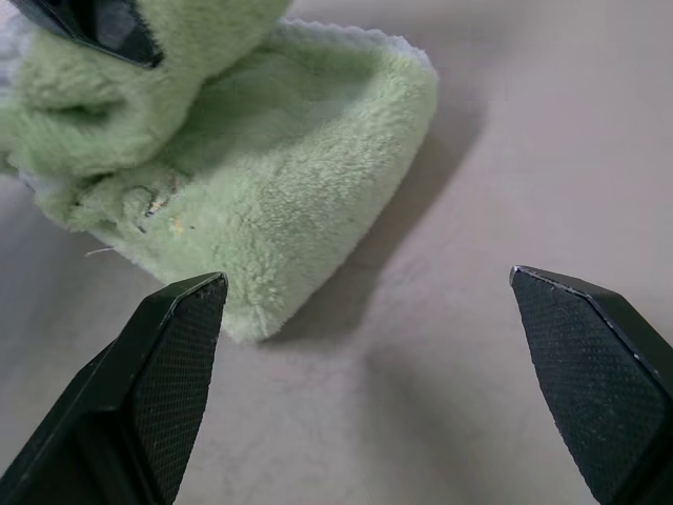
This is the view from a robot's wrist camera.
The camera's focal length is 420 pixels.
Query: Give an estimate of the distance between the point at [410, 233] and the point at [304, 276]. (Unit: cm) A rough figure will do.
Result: About 4 cm.
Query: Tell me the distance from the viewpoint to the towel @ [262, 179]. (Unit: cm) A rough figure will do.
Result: The towel @ [262, 179] sits about 13 cm away.
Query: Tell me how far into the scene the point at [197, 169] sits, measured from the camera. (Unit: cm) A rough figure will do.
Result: The point at [197, 169] sits about 14 cm away.
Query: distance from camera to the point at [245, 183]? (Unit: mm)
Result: Maybe 132 mm.
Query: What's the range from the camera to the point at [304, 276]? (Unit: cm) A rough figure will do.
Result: Approximately 13 cm.
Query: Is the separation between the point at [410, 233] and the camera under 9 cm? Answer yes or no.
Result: No.
